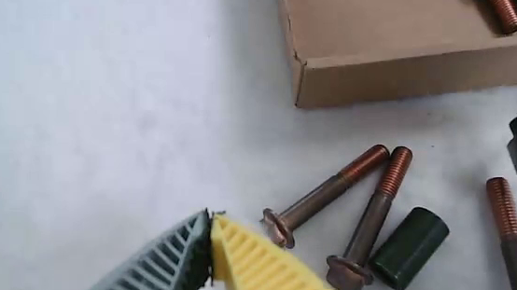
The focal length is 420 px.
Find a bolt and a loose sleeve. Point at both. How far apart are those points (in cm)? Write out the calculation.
Bolt: at (327, 194), depth ≈ 20.0 cm
Loose sleeve: at (411, 248), depth ≈ 18.0 cm
Difference in the image plane ≈ 3.7 cm
Depth difference = 20.0 − 18.0 = 2.0 cm
Total distance = √(difference in the image plane² + depth difference²) = √(3.7² + 2.0²) = 4.2 cm
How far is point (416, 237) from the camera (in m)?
0.182
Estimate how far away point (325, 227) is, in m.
0.200
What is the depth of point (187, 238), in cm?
11.8
